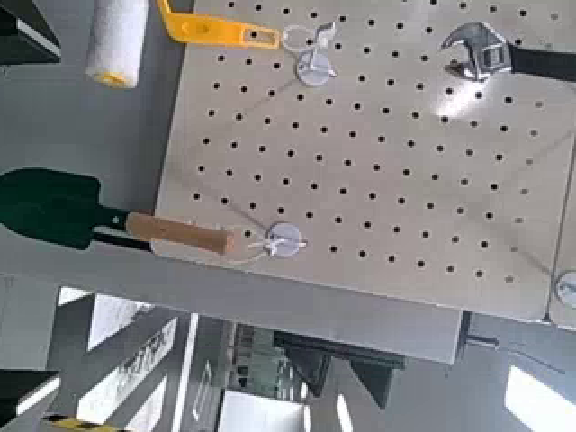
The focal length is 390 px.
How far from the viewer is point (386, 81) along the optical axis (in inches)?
15.69

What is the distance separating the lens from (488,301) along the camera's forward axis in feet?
1.288

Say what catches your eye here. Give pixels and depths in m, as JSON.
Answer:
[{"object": "roller", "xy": [117, 42], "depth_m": 0.316}, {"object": "trowel", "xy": [87, 213], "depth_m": 0.310}]

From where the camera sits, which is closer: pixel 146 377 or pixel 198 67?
pixel 198 67

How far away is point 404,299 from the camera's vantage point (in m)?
0.419

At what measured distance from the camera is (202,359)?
14.667 feet

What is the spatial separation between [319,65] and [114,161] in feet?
0.813

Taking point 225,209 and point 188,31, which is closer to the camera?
point 188,31

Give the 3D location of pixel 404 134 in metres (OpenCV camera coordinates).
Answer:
(0.114, -0.081, 0.397)

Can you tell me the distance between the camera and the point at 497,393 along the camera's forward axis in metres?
2.802

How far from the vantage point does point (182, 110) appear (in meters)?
0.395

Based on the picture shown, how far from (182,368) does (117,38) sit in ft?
13.789

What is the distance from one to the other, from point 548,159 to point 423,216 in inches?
5.20

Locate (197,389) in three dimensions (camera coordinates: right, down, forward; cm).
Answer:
(-108.1, 206.2, 450.8)

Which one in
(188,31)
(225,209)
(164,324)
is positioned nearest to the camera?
(188,31)

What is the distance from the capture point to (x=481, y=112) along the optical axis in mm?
398

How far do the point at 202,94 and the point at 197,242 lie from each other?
173 millimetres

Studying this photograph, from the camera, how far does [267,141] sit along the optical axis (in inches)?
15.54
